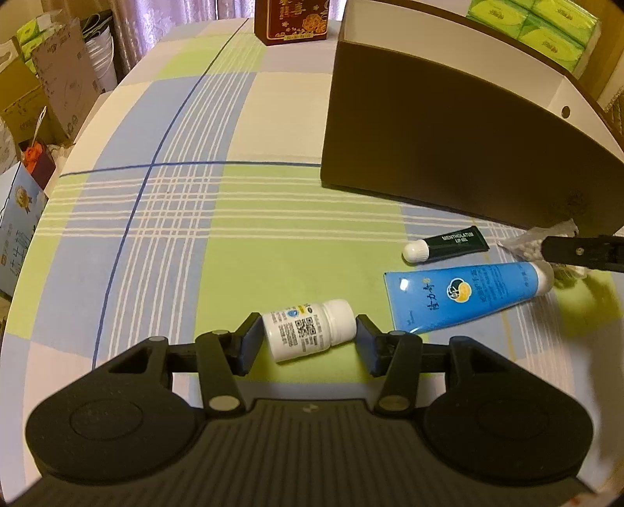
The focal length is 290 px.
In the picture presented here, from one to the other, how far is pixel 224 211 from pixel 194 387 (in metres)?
0.125

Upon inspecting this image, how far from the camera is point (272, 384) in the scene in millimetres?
149

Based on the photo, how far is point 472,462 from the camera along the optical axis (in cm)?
3.7

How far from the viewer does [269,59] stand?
1.111 ft

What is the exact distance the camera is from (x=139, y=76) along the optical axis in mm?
313

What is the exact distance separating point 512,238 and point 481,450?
8.79 inches

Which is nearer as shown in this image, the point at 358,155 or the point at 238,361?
the point at 238,361

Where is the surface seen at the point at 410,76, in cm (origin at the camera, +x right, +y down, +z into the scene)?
(5.5, -9.4, 13.2)

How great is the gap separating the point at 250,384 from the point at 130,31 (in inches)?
61.77

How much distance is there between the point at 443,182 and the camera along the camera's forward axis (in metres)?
0.197

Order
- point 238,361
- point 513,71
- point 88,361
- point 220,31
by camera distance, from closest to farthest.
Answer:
point 238,361 < point 88,361 < point 513,71 < point 220,31

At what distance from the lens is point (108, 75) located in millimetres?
923

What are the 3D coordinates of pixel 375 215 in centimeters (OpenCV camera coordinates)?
(5.0, -2.6, 21.7)

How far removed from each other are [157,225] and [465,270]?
8.91 inches

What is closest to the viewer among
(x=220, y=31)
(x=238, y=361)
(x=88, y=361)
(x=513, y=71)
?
(x=238, y=361)

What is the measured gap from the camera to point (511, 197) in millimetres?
191

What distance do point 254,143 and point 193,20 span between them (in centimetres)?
130.1

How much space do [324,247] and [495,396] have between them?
154 mm

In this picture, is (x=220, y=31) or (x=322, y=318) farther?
(x=220, y=31)

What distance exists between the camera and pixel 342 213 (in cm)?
21.5

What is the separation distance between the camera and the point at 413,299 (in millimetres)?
177

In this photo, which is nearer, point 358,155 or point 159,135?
point 358,155

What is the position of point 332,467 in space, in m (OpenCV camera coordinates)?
(0.004, 0.040, 0.042)
